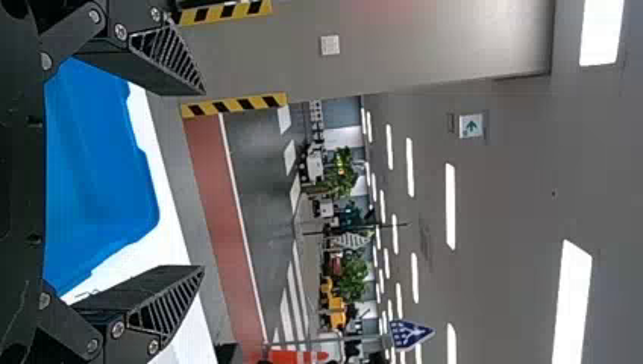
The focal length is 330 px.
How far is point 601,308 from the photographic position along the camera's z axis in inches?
81.91

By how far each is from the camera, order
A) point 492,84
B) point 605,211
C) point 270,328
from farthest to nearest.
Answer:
1. point 270,328
2. point 492,84
3. point 605,211

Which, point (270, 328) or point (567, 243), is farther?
point (270, 328)

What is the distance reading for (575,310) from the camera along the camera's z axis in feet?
7.521

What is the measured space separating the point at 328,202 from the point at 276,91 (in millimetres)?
7527

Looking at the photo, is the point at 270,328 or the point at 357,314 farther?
the point at 357,314

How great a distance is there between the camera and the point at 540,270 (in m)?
2.704

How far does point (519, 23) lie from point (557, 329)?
7.550 feet

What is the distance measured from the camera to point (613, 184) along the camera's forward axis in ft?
6.207

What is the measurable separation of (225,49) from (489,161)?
273.9cm

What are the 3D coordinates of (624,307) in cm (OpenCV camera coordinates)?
(176.7, 74.1, 190.7)

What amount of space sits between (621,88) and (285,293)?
4.991m

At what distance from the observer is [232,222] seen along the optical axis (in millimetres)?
3433

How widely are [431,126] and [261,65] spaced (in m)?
3.613

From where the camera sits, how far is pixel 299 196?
28.374ft

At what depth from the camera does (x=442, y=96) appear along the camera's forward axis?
4553 millimetres

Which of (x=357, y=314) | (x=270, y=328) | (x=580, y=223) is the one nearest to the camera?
(x=580, y=223)

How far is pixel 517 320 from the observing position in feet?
10.377

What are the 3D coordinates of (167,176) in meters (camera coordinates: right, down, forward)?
(-1.024, -0.027, 2.171)

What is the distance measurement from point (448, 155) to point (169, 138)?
3.665 meters

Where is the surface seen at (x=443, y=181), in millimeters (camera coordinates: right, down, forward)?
(1816, 7, 4895)

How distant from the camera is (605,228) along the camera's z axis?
1970 mm
